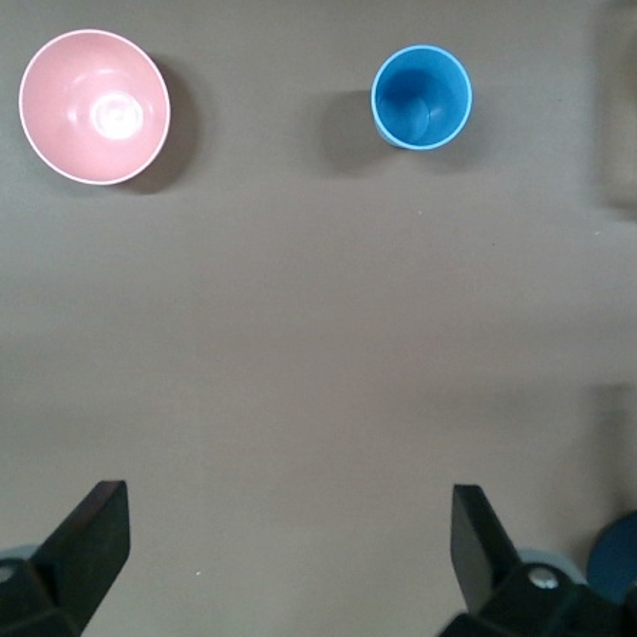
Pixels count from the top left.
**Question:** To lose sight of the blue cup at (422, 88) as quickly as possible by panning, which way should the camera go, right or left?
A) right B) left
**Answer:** B)

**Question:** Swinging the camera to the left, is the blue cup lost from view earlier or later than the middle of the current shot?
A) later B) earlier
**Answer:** B)

